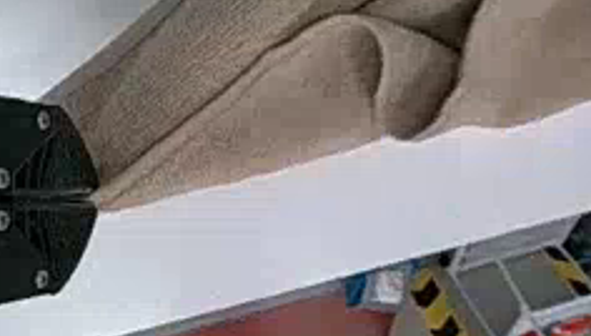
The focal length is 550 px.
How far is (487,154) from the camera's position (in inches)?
19.12

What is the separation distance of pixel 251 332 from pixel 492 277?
3.509 feet

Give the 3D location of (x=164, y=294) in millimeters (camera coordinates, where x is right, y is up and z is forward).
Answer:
(-120, -116, 488)

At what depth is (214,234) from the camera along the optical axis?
0.45m

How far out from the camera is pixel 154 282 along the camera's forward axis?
0.47m

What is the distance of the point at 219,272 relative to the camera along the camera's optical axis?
490mm

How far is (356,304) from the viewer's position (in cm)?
222.1

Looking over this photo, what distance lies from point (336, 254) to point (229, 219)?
137mm

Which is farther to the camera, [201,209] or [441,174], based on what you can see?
[441,174]

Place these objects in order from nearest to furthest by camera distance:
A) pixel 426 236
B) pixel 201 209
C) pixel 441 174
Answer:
pixel 201 209 → pixel 441 174 → pixel 426 236

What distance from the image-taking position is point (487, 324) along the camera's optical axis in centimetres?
217.5

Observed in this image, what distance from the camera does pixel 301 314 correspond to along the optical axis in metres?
2.40

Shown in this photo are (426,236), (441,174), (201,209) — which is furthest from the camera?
(426,236)

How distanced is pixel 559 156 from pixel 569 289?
6.785ft

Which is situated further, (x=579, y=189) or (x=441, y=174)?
(x=579, y=189)

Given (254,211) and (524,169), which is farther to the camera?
(524,169)

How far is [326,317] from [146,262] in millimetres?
2153

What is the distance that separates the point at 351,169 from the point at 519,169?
185 mm

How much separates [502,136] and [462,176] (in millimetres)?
51

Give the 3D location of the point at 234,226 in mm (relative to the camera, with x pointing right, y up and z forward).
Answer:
(-51, -49, 449)

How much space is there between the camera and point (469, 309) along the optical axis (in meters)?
2.23

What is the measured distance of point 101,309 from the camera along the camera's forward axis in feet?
1.55

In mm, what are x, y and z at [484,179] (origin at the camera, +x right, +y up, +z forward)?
(177, -11, 514)
